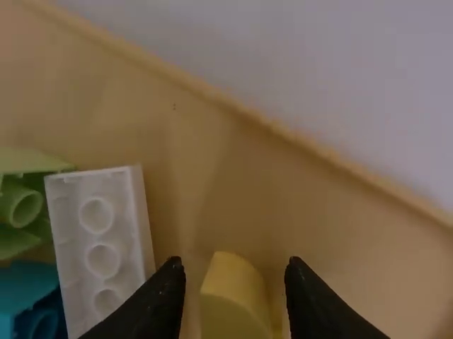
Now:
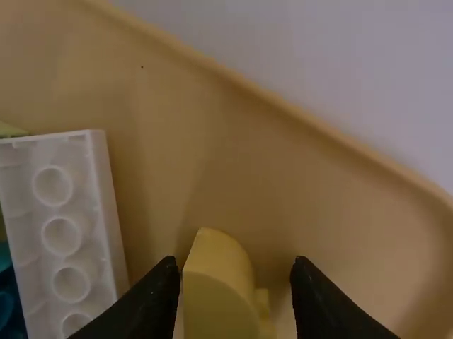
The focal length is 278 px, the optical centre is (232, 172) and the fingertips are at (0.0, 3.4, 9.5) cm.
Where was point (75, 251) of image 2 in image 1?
[114, 274]
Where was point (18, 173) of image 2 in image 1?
[67, 204]
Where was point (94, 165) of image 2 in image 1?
[133, 197]
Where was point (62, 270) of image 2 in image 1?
[102, 292]
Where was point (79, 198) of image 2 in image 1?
[119, 226]
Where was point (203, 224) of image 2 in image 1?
[219, 247]
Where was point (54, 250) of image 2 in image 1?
[95, 272]
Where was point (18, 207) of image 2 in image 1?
[66, 234]
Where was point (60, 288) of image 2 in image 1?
[100, 308]
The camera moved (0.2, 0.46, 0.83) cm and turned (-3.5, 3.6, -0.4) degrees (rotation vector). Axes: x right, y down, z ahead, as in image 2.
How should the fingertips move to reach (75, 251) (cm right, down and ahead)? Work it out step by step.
Match in image 1: (114, 274)
Lens distortion: small
With the camera's turn undone = (114, 274) rotated by (3.5, -3.6, 0.4) degrees = (95, 257)
Disparity in x = 95 - 75 = 20 px
Pixels from centre = 95 - 232 = -137 px
Depth = (focal length * move right - pixels from centre * move ahead) / disparity = (278 * 0.2 - (-137) * 0.83) / 20 = (55.6 - (-113.71)) / 20 = 169.31 / 20 = 8.5 cm
Right of the camera = (x - centre x) * depth / focal length = (75 - 232) * 8.5 / 278 = -4.8 cm
Down from the camera = (y - centre y) * depth / focal length = (251 - 172) * 8.5 / 278 = 2.4 cm
From the fingertips = (right, down, depth) - fingertips = (-4.8, 2.4, 8.5) - (0.0, 3.4, 9.5) = (-4.8, -1.0, -1.0) cm
Between the fingers? maybe
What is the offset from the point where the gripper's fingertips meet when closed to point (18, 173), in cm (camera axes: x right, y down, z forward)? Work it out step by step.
Match in image 1: (67, 204)
Lens distortion: small
With the camera's turn undone = (67, 204) rotated by (3.5, -3.6, 0.4) degrees = (43, 187)
Disparity in x = 43 - 18 = 25 px
Pixels from centre = 43 - 232 = -189 px
Depth = (focal length * move right - pixels from centre * move ahead) / disparity = (278 * 0.2 - (-189) * 0.83) / 25 = (55.6 - (-156.87)) / 25 = 212.47 / 25 = 8.5 cm
Right of the camera = (x - centre x) * depth / focal length = (18 - 232) * 8.5 / 278 = -6.5 cm
Down from the camera = (y - centre y) * depth / focal length = (173 - 172) * 8.5 / 278 = 0.0 cm
From the fingertips = (right, down, depth) - fingertips = (-6.5, 0.0, 8.5) - (0.0, 3.4, 9.5) = (-6.5, -3.4, -1.0) cm
Between the fingers? no
